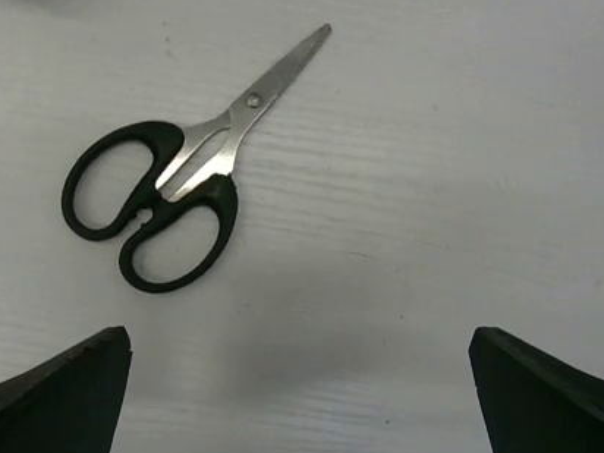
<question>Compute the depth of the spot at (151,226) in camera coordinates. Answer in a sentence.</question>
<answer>The spot at (151,226) is at a depth of 8.0 inches.</answer>
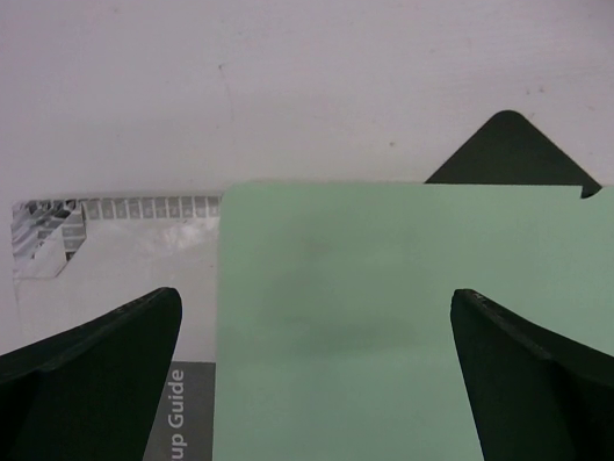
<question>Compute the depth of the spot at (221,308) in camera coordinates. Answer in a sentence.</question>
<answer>The spot at (221,308) is at a depth of 10.3 inches.</answer>
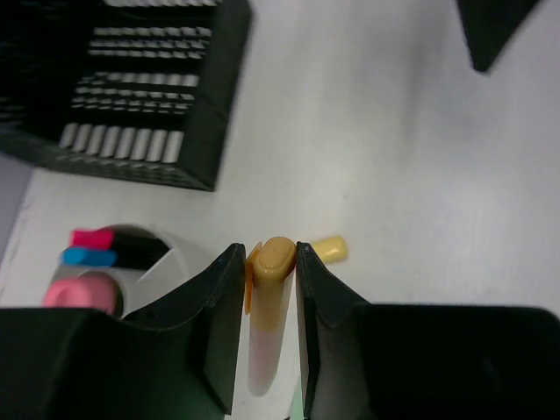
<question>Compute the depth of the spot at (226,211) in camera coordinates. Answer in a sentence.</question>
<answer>The spot at (226,211) is at a depth of 15.7 inches.</answer>
